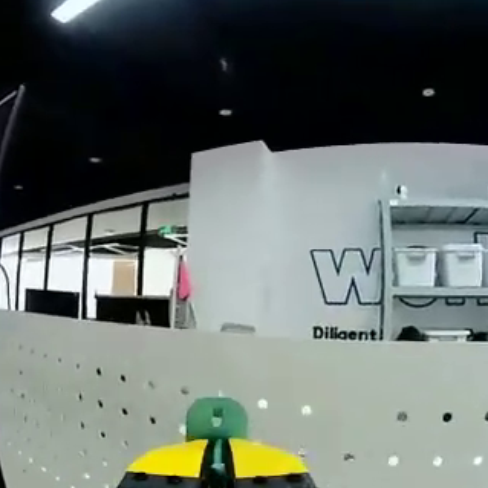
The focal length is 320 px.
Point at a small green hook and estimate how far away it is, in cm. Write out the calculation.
Position in the image: (216, 419)
Edges: (185, 418), (247, 418)
Span in pixels = 247 - 185 = 62 px
Actual span ≈ 2.5 cm
Distance from the camera = focal length * actual span / span in pixels = 320 * 2.5 / 62 = 12.9 cm
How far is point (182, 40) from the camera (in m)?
1.667
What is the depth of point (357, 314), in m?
2.385
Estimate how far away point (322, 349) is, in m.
0.159
